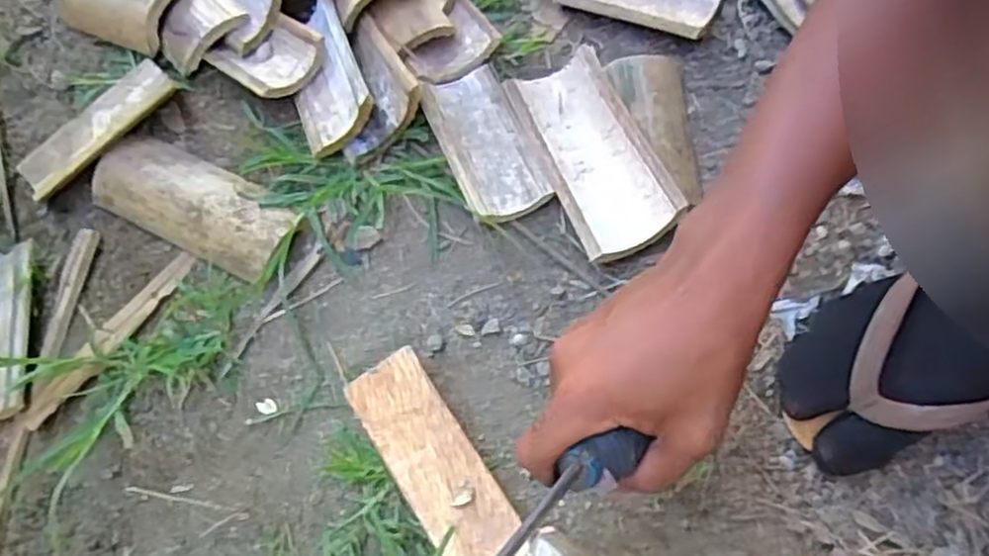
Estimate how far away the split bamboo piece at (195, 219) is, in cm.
55.7
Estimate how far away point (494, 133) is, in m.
0.55
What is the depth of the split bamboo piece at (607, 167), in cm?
55.5
